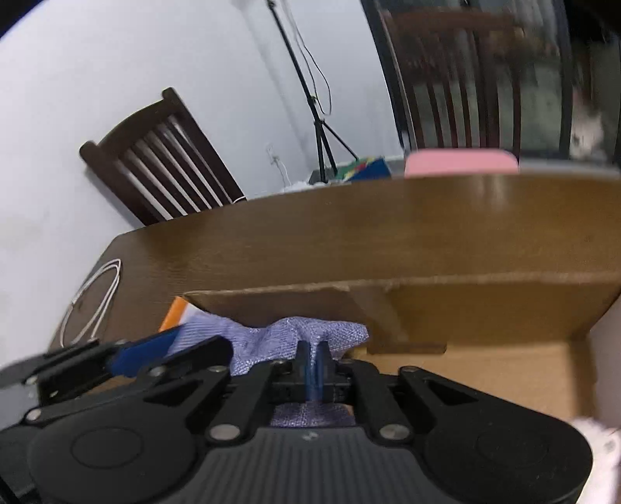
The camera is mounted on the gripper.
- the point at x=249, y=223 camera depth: 38.2 centimeters.
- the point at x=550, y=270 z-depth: 18.9 centimeters.
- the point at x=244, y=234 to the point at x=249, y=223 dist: 2.3 centimeters.
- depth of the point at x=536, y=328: 14.9 centimeters.
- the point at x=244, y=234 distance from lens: 36.8 centimeters.
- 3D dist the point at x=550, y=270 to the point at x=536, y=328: 8.2 centimeters.
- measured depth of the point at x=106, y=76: 48.1 centimeters.
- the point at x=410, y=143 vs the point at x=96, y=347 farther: The point at x=410, y=143.
